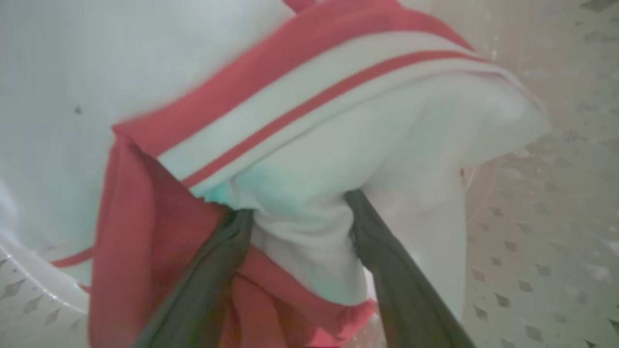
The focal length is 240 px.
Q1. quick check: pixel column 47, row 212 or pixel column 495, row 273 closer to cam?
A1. Pixel column 47, row 212

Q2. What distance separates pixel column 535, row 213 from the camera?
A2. About 18.6 cm

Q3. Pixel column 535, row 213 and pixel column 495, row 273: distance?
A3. About 6.3 cm

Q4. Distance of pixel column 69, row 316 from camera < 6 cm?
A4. No

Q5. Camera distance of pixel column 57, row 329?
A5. About 11.9 cm

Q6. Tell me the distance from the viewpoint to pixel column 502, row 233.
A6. About 18.9 cm

